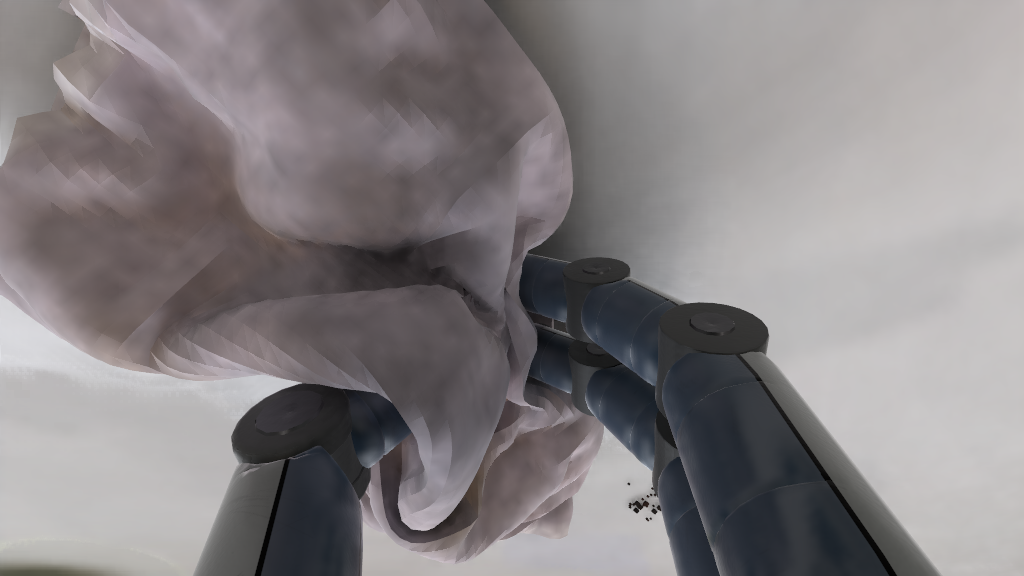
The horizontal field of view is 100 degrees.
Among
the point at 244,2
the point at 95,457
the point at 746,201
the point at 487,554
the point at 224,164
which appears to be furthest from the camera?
the point at 487,554

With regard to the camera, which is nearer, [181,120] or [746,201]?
[181,120]

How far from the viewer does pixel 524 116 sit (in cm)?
8.4

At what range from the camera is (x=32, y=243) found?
0.263 feet

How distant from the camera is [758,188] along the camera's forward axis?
0.12 m

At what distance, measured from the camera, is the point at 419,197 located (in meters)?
0.08

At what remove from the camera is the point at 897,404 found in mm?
190

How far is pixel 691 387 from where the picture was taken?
0.07m

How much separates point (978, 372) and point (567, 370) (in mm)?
187

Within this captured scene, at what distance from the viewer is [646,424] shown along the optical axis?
91 millimetres

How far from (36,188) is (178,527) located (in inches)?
9.58

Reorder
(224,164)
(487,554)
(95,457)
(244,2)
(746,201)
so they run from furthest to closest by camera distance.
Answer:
1. (487,554)
2. (95,457)
3. (746,201)
4. (224,164)
5. (244,2)

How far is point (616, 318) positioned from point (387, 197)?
5.1cm

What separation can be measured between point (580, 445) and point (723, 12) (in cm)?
13.0

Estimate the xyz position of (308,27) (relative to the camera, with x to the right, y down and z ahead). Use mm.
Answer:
(-32, -41, 67)

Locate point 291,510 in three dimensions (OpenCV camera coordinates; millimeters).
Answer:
(-31, 32, 61)

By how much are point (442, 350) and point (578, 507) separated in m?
0.20

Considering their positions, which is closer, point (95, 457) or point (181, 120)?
point (181, 120)

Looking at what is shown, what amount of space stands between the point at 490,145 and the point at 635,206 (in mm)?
55

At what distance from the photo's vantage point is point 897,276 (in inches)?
5.57

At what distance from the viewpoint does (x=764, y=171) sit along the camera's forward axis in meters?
0.12

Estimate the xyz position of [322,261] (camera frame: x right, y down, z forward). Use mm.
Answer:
(-44, -6, 100)
